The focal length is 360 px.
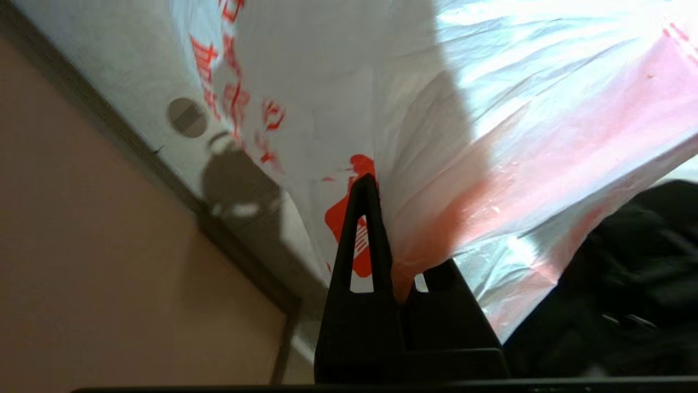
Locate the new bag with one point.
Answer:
(518, 109)

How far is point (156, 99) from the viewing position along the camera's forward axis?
517 millimetres

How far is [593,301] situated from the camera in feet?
1.259

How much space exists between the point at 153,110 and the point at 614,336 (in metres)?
0.640

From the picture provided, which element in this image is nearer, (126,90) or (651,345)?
(651,345)

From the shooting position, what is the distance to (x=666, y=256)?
39.1 centimetres

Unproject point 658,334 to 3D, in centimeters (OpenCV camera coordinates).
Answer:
(30.2, 13.3, 34.2)

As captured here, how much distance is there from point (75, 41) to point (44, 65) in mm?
53

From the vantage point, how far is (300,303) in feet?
2.155

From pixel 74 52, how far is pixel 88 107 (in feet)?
0.259

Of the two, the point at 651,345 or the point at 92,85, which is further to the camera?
the point at 92,85

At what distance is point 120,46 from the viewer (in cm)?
48.6

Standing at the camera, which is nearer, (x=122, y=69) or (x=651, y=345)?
(x=651, y=345)

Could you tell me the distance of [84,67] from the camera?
0.492 metres

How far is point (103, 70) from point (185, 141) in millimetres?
138

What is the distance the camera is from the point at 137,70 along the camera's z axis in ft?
1.640

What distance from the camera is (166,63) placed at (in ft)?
1.637

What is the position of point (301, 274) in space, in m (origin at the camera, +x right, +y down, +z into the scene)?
(-0.082, 0.136, 0.641)
